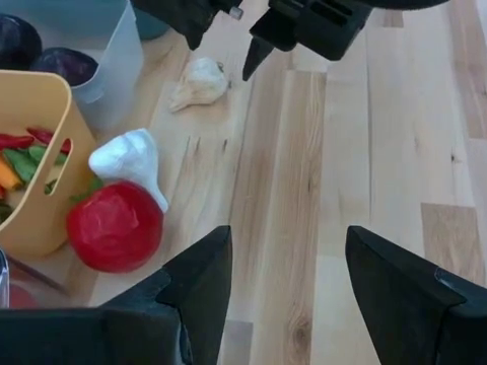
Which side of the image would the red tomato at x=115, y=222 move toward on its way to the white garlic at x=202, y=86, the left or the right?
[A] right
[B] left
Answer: A
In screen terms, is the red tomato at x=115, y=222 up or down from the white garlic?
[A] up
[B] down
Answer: B
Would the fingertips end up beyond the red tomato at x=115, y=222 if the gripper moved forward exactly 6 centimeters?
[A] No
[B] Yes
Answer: A
